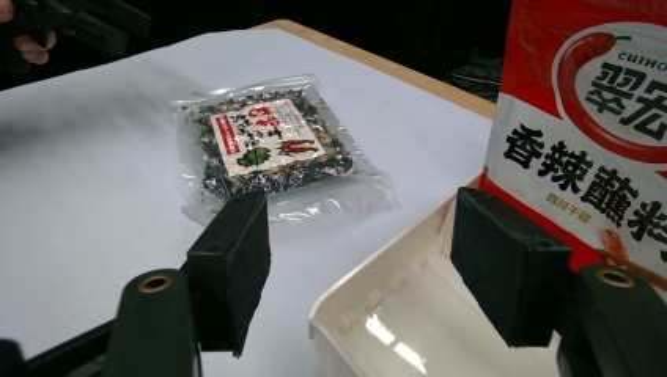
From this vantage point, how far off is the spot at pixel (x=162, y=288)? Answer in mm.
Answer: Approx. 64 millimetres.
Is the spot at pixel (x=625, y=278) nearer than 100 millimetres to the camera or not? True or false?
Answer: True.
Check which of the spot at pixel (x=359, y=277) and the spot at pixel (x=51, y=19) is farther from the camera.
Answer: The spot at pixel (x=51, y=19).
What's the z-distance of the spot at pixel (x=641, y=63) from the camera? Answer in mm.
Answer: Approx. 151 millimetres.
Where along the depth axis is the spot at pixel (x=387, y=228), counting from the camera? Answer in mm.
Answer: Approx. 301 millimetres.
Could you estimate how far the spot at pixel (x=439, y=270) is from the camera? Answer in mm.
Answer: Approx. 265 millimetres.
